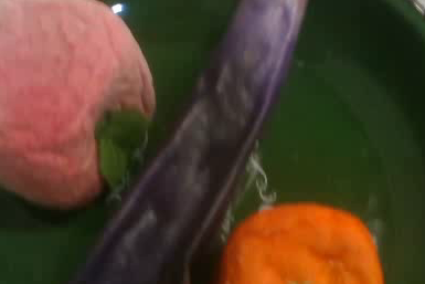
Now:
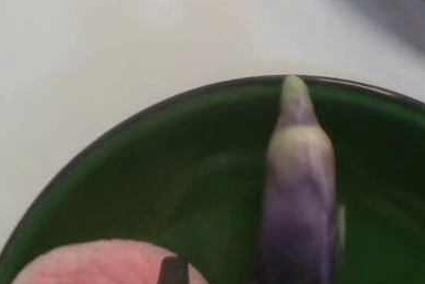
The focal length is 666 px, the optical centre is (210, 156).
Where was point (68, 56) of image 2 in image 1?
out of view
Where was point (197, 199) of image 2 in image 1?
[162, 23]
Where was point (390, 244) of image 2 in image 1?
[324, 110]
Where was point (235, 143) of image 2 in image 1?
out of view
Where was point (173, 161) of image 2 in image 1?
out of view
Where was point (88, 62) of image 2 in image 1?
out of view
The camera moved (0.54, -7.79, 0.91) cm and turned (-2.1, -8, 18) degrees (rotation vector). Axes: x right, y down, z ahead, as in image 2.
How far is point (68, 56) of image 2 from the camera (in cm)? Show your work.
Same point in image 1: out of view, so can't triangulate
Estimated depth ≈ 29.3 cm
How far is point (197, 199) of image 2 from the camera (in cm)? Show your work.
Same point in image 1: (162, 23)
Lens distortion: small
With the camera's turn undone = (162, 23) rotated by (2.1, 8, -18) degrees = (211, 5)
Parallax in y = 5 − 199 = -194 px
Pixels from centre = 5 − 156 = -151 px
Depth = (focal length × move down − pixels from centre × move ahead) / parallax = (666 × (-7.79) − (-151) × 0.91) / (-194) = (-5188.14 − (-137.41)) / (-194) = -5050.73 / (-194) = 26.0 cm
